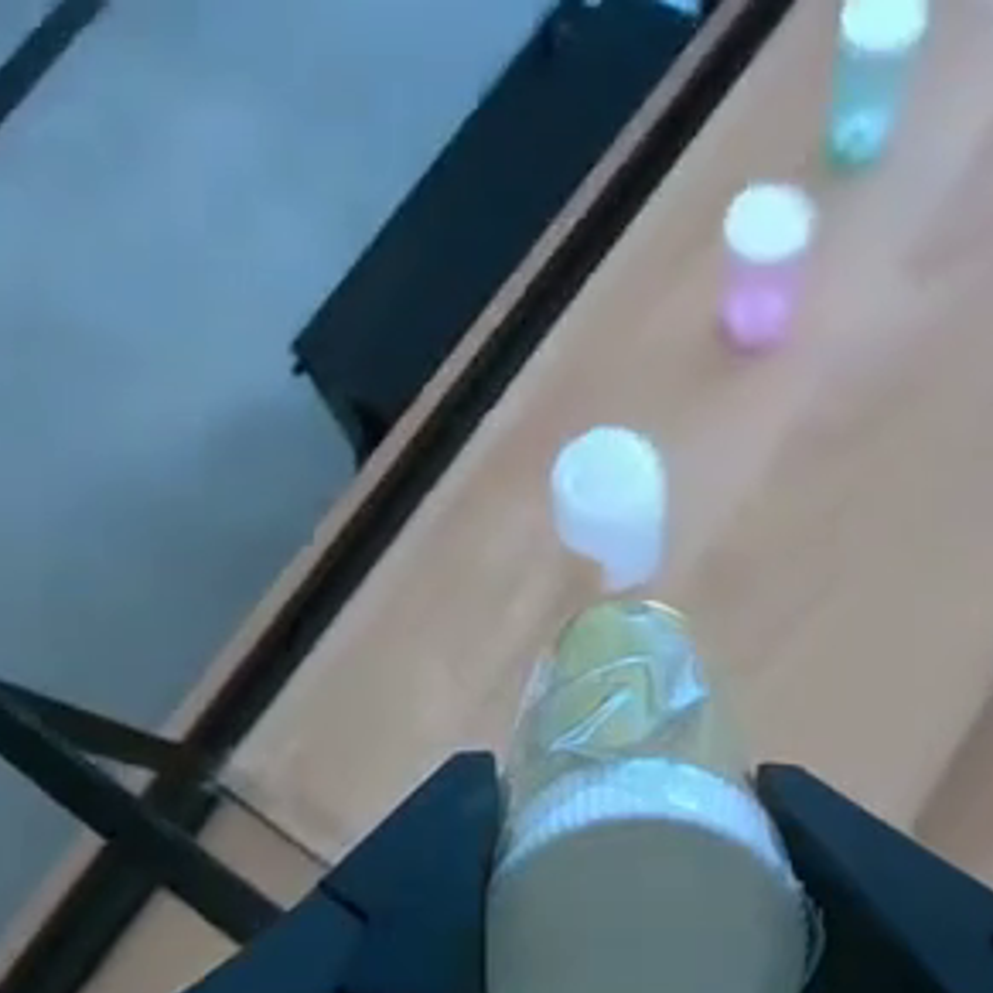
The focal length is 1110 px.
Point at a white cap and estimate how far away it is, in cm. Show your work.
Pixel: (605, 482)
Edges: (554, 508), (663, 508)
Size in the image = 663 − 554 = 109 px
Physical size ≈ 3.5 cm
Depth = focal length × physical size / size in the image = 1110 × 3.5 / 109 = 35.6 cm
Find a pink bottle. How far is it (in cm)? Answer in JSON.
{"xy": [772, 209], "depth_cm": 34.4}
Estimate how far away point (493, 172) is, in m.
0.943
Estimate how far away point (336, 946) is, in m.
0.068
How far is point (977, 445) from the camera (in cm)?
37.7
